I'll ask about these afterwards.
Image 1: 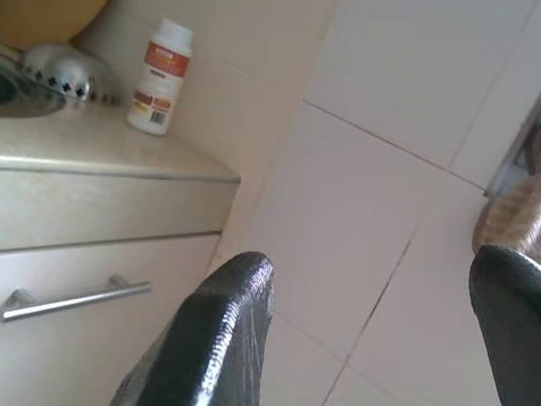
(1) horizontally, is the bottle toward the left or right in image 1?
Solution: left
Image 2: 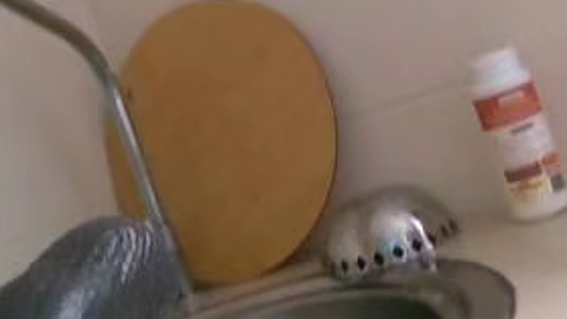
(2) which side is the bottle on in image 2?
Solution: right
